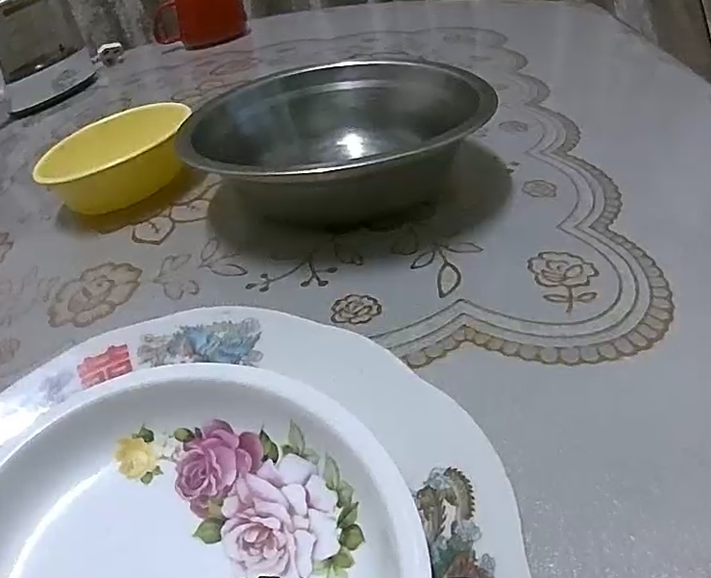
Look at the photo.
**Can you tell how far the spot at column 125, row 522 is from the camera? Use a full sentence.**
The spot at column 125, row 522 is at a depth of 16.6 centimeters.

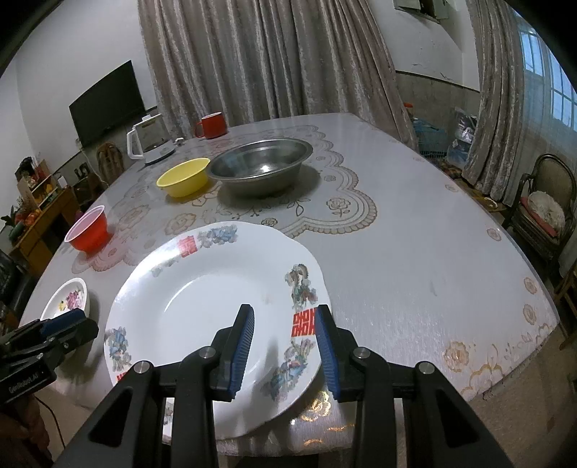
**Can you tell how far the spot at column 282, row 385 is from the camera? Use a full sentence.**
The spot at column 282, row 385 is at a depth of 11.3 centimeters.

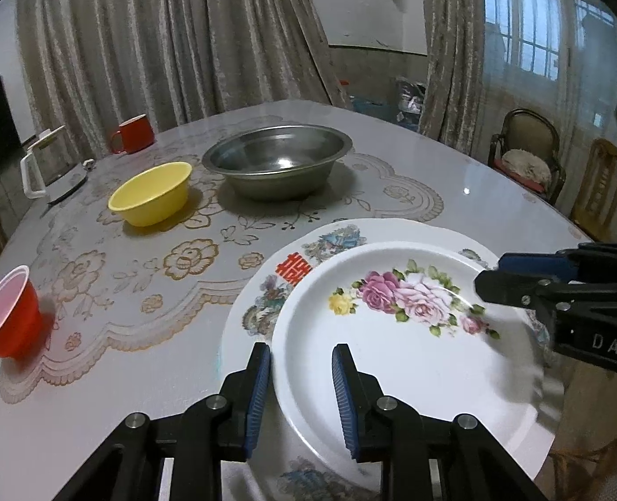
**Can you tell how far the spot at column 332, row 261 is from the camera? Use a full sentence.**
The spot at column 332, row 261 is at a depth of 16.4 centimeters.

